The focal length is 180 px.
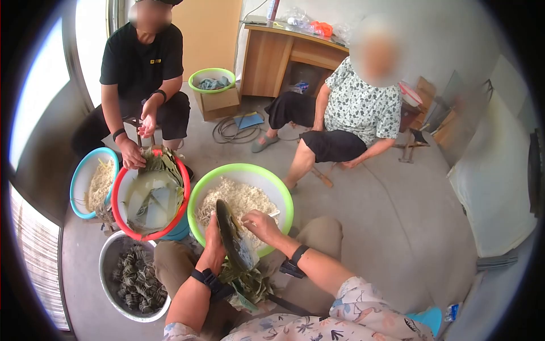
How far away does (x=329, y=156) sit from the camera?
2.660 feet

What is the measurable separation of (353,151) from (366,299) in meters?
0.757

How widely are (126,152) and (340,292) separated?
0.904 m

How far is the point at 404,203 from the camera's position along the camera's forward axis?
4.049 ft

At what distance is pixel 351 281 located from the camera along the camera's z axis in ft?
1.026

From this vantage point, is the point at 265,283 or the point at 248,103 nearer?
the point at 265,283

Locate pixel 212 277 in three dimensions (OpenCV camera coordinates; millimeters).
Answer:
(-146, 238, 327)

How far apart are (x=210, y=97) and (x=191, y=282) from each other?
1.171 meters

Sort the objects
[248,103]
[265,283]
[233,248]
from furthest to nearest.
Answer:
[248,103], [265,283], [233,248]

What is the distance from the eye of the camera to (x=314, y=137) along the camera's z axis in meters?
0.730

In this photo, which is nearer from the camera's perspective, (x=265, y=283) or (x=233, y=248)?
(x=233, y=248)

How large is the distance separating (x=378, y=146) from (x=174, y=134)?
1.089 m

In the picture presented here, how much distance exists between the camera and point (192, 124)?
1.299m

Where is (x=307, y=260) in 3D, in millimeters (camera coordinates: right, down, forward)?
(76, 215, 391)

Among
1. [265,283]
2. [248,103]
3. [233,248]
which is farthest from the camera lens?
[248,103]

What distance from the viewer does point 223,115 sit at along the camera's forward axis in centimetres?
128.1

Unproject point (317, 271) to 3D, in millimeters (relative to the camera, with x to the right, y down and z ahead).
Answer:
(100, 238, 367)

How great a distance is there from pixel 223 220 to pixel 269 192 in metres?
0.306

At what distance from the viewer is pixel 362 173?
1.377 m

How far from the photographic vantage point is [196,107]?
1359 mm

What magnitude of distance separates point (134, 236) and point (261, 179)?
0.568 metres

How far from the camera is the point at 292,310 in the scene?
39.4 cm
